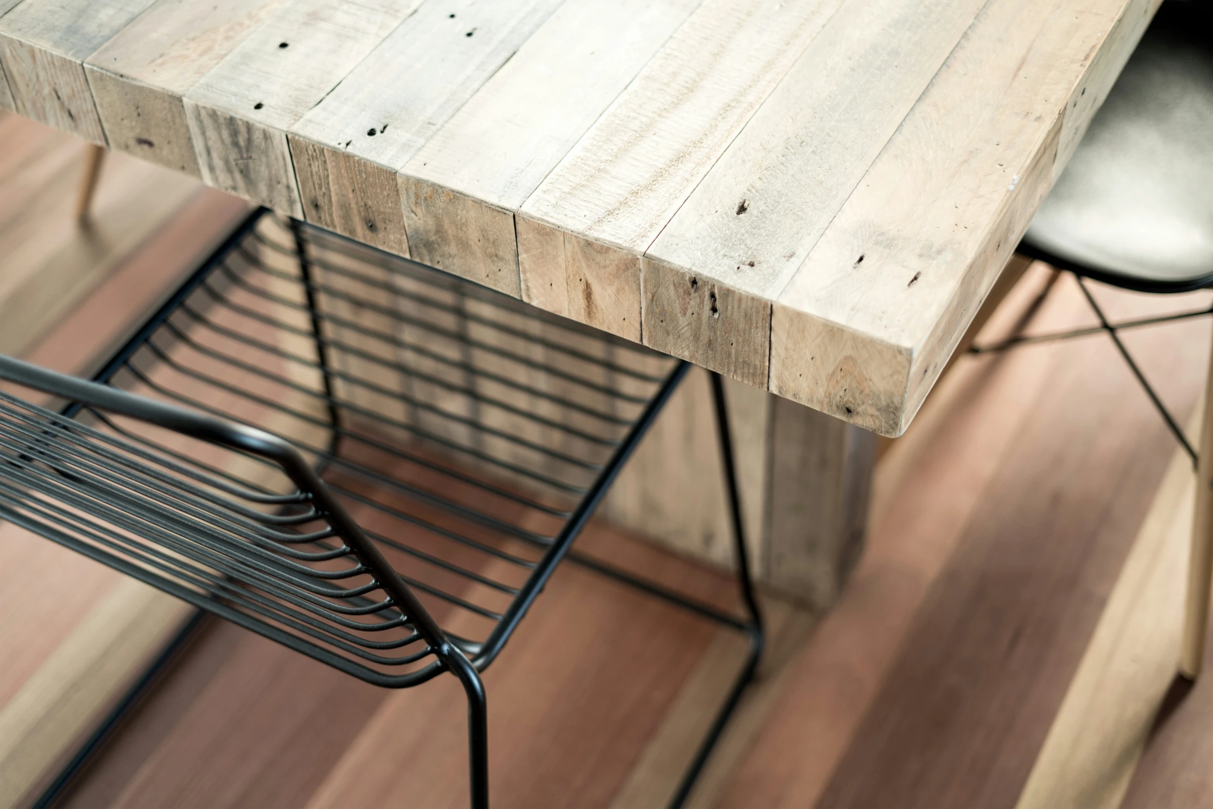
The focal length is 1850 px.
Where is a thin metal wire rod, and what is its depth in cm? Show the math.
Position in the image: (345, 429)
Opposite edges: (130, 368), (574, 488)
Apparent size = √((574 − 130)² + (488 − 368)²) = 460 px
Real size ≈ 42.0 cm
Distance from the camera = focal length × real size / apparent size = 1850 × 42.0 / 460 = 168.9 cm
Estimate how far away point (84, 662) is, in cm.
194.1
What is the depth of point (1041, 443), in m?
2.11
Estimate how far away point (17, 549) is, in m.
2.04
